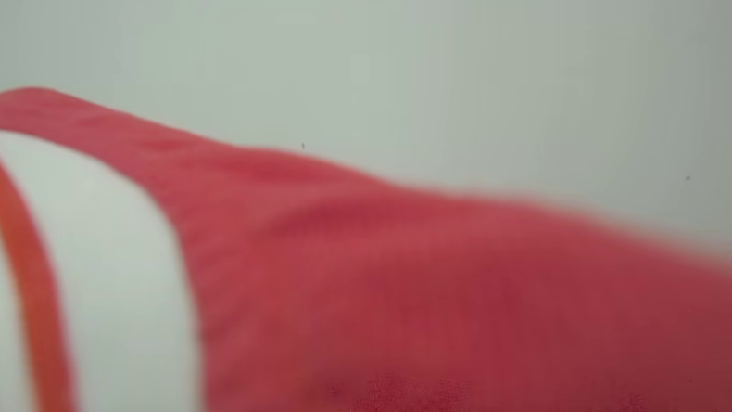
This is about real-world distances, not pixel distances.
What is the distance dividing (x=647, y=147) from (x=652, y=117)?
1.52 inches

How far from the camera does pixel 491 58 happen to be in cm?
64.5

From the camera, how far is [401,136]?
645 mm

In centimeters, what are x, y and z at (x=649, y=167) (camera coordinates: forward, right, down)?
(69.6, 38.3, -4.9)

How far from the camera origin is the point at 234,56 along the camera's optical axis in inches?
23.61

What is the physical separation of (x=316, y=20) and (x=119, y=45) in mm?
257

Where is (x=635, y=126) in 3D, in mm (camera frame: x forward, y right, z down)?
(684, 354, -102)

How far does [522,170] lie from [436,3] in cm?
24.5

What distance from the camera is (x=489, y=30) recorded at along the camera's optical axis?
0.64 metres

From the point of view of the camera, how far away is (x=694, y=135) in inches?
27.41

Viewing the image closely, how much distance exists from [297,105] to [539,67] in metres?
0.32

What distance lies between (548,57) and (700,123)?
9.25 inches

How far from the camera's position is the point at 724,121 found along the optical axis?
27.48 inches

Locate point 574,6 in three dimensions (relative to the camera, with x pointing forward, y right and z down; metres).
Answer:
(0.648, 0.254, -0.246)

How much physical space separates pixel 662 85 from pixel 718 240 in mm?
246

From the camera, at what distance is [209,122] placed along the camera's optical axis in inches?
23.89

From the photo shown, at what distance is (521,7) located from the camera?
0.64 m

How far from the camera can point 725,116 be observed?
2.287 feet

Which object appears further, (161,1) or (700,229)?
(700,229)

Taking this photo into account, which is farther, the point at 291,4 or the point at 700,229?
the point at 700,229
